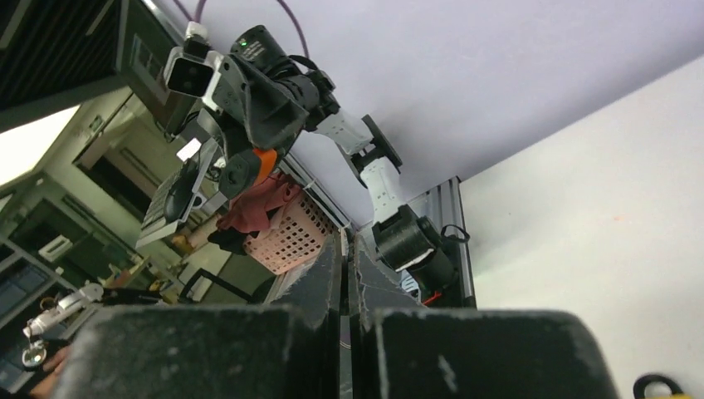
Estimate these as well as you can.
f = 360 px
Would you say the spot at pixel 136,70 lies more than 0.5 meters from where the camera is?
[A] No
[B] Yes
B
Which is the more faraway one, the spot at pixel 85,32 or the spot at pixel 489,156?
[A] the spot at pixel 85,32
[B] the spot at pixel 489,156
A
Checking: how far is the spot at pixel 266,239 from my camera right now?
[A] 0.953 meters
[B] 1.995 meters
A
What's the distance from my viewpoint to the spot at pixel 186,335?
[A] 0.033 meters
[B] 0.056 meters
A
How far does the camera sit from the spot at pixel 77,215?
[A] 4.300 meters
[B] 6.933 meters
A
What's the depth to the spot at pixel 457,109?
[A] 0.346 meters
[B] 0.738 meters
B
